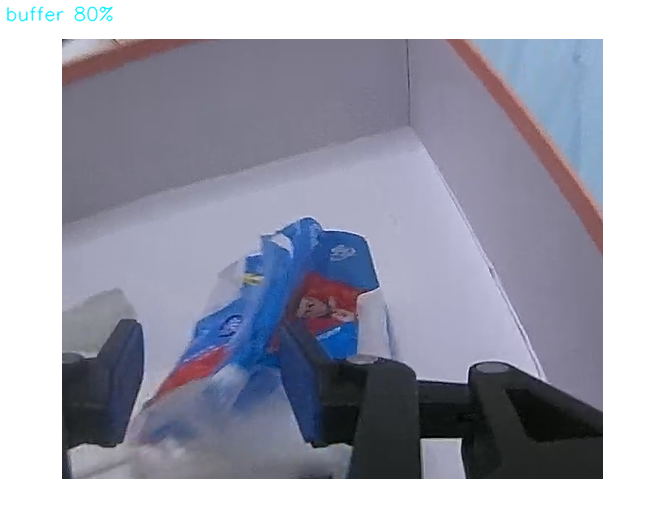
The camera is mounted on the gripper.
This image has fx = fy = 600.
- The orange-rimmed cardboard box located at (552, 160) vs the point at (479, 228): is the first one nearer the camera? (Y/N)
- Y
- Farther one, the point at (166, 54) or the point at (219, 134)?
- The point at (219, 134), it's more distant.
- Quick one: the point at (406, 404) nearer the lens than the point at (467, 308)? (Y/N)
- Y
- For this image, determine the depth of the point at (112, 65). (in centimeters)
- Around 30.4 cm.
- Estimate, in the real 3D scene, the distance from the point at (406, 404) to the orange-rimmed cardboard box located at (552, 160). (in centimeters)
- Roughly 15.9 cm.
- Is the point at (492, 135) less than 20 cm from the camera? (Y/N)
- N
